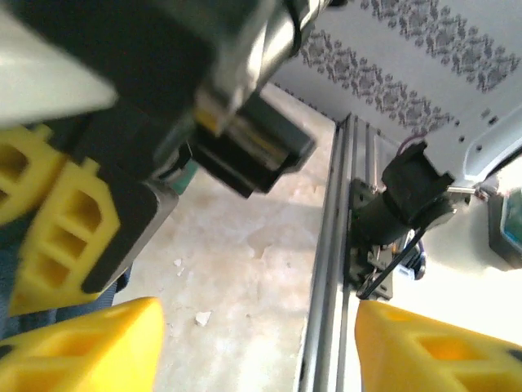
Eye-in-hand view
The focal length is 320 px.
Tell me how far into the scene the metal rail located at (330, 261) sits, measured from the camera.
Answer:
Approximately 40.6 cm
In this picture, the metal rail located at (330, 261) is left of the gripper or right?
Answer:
Right
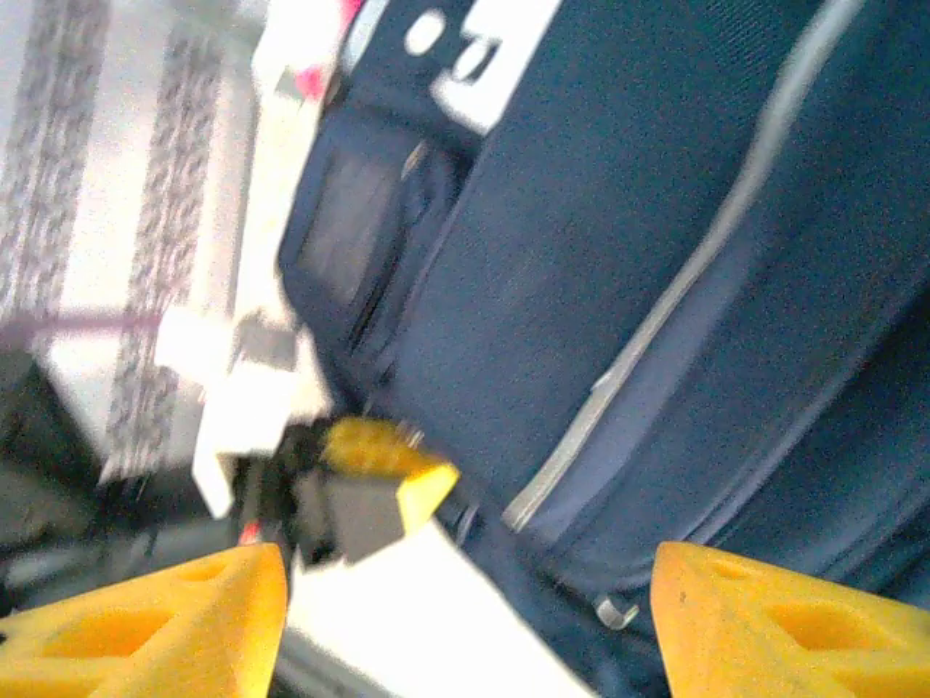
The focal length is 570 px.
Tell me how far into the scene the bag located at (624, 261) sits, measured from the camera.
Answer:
Approximately 19.0 cm
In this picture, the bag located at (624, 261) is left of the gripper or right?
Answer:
Right
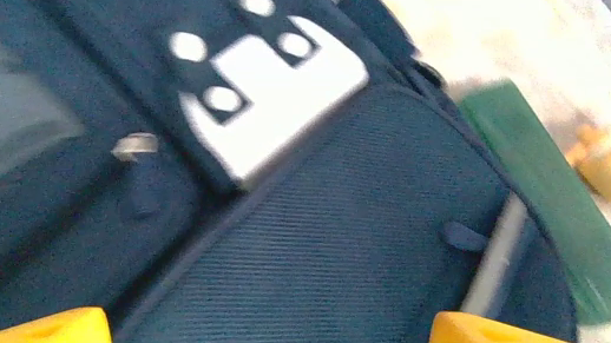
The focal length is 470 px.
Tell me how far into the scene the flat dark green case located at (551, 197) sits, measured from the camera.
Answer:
Approximately 35.6 cm
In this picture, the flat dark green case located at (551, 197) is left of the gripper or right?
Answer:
Right
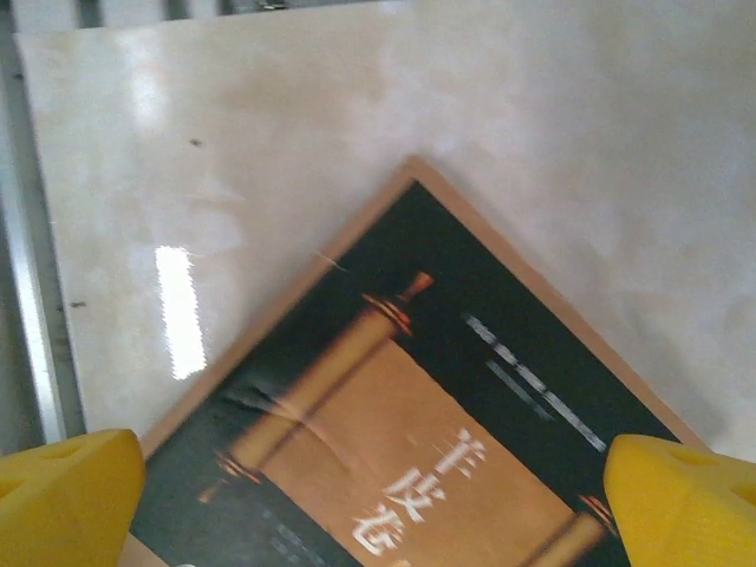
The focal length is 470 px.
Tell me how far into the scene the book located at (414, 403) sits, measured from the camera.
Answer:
Approximately 14.0 cm
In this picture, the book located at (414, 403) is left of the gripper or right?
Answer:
Right
